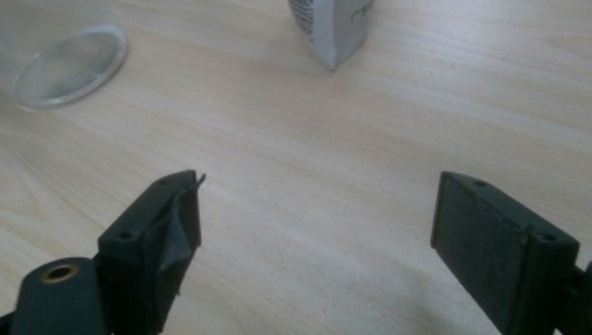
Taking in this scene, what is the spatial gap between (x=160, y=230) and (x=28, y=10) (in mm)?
164

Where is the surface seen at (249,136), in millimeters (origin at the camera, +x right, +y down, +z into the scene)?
(-22, -15, 173)

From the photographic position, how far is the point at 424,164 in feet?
0.495

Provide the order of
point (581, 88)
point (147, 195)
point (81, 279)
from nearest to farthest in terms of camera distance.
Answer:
point (81, 279)
point (147, 195)
point (581, 88)

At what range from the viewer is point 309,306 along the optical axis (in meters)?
0.125

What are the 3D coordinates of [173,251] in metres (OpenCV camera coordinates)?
(-0.027, 0.018, 0.077)

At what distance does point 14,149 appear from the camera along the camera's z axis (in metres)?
0.193

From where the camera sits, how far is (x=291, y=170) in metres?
0.158

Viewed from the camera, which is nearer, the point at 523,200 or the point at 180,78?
the point at 523,200

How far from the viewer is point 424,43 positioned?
0.628 ft

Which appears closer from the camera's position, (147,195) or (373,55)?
(147,195)

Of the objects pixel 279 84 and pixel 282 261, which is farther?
pixel 279 84

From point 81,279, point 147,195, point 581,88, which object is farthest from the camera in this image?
point 581,88

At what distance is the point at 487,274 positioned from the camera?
0.078m

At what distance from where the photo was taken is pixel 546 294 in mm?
68

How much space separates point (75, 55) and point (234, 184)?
0.398 ft

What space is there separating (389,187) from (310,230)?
0.037 meters

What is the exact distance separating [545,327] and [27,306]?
0.300 feet

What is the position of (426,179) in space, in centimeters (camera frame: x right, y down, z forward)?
(5.3, 0.5, 14.7)

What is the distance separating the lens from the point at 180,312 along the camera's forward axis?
0.130 meters

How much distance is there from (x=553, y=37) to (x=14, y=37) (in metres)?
0.266

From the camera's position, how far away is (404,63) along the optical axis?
0.185 meters

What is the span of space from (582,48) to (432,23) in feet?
0.229
